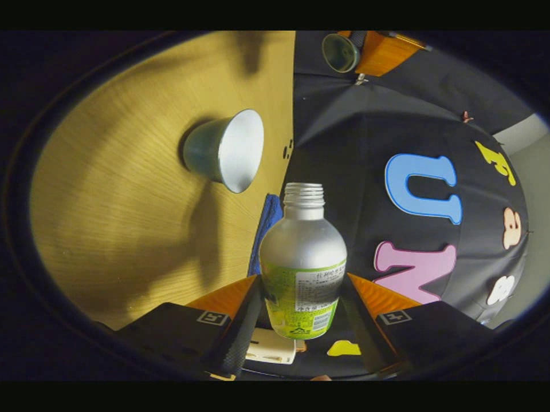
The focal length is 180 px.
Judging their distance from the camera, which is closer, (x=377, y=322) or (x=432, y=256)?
(x=377, y=322)

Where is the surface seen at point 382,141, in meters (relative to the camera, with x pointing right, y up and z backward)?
(0.376, 0.282, -0.498)

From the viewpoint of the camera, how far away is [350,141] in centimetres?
55.7

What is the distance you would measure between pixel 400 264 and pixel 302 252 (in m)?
0.49

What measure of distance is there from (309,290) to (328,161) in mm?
575

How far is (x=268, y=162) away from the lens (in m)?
0.39

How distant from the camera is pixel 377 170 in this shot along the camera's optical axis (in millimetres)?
520

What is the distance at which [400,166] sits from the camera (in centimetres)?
46.4

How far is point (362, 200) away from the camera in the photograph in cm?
49.5

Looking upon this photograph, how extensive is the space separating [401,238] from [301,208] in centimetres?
48.6

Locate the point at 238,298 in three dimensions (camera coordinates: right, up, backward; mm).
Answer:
(-27, -68, -97)

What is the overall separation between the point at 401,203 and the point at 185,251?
1.872 ft

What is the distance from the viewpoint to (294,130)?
63.0 cm

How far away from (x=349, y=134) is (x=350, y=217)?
0.36 meters

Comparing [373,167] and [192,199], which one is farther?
[373,167]

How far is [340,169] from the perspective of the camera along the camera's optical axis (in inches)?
22.16

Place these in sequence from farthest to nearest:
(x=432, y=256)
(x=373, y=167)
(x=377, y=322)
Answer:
1. (x=373, y=167)
2. (x=432, y=256)
3. (x=377, y=322)

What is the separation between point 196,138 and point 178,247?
10.9 cm

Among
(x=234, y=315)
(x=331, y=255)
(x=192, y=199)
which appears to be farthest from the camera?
(x=192, y=199)

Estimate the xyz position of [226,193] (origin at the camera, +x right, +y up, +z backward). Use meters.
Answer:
(-0.065, 0.019, -0.224)

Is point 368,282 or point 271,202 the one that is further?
point 271,202

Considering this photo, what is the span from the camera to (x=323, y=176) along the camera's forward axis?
56.9 centimetres

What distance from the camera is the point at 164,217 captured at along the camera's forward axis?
120 millimetres
